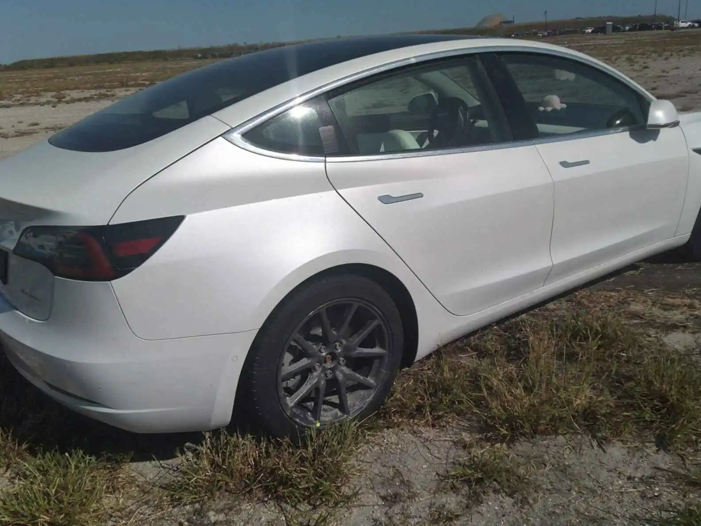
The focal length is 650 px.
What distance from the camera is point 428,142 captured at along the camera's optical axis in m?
3.00

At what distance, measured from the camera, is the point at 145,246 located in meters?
2.17

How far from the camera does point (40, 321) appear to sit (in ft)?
7.76

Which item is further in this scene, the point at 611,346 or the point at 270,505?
the point at 611,346

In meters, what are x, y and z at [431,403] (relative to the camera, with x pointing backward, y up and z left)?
(-2.90, -0.63, -0.36)

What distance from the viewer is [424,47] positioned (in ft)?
9.86

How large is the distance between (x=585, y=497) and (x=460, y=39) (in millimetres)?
2164

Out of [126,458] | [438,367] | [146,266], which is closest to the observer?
[146,266]

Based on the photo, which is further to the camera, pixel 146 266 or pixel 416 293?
pixel 416 293

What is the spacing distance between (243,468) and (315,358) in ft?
1.60

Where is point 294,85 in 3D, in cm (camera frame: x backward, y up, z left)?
(-260, 71, 23)

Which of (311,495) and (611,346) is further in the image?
(611,346)

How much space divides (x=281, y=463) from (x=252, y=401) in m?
0.27

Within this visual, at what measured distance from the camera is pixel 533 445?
2.60 m

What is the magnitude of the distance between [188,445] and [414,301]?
1096 mm

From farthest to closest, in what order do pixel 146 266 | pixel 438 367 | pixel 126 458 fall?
pixel 438 367 > pixel 126 458 > pixel 146 266

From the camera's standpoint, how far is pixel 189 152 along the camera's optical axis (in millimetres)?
2352

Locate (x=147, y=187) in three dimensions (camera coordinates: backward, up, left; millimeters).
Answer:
(-2247, 262, 700)

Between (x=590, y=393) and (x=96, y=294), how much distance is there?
2045 millimetres

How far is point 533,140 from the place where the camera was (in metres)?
3.19

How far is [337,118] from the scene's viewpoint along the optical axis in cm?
264

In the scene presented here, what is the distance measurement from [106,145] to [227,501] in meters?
1.44

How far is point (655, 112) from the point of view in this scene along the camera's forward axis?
3.60m
